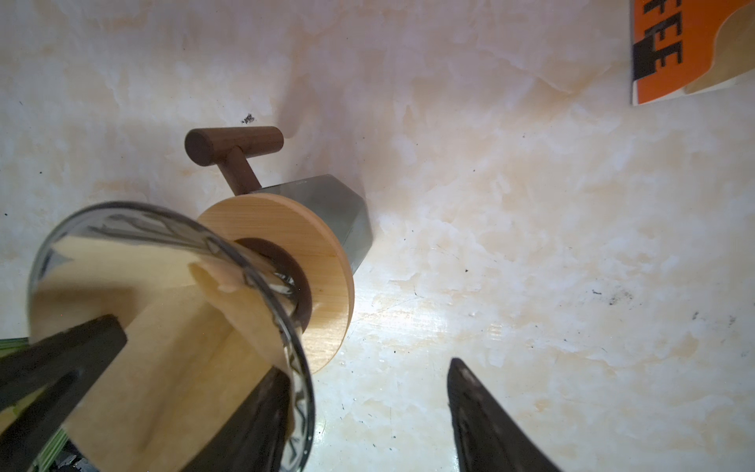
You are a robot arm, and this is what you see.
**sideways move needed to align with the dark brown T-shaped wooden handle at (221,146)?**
8.3 centimeters left

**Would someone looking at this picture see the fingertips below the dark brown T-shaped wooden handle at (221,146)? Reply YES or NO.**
YES

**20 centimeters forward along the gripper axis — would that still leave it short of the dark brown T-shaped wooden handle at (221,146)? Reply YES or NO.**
NO

